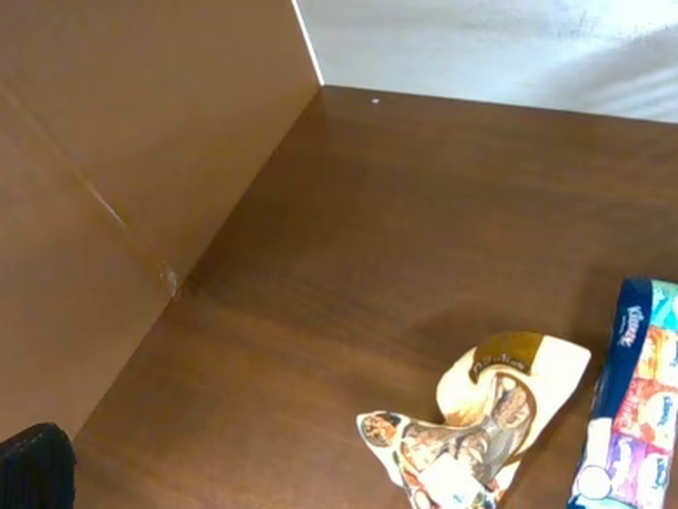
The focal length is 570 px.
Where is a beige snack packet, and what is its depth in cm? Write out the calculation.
Location: (506, 386)
Edge pixels: (405, 490), (587, 364)
Apparent size = sqrt((587 - 405)^2 + (490 - 364)^2) = 221 px
True size ≈ 20.0 cm
Distance from the camera = focal length * true size / apparent size = 570 * 20.0 / 221 = 51.6 cm
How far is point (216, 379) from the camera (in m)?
0.635
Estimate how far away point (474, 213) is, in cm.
70.8
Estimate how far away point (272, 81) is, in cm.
81.9
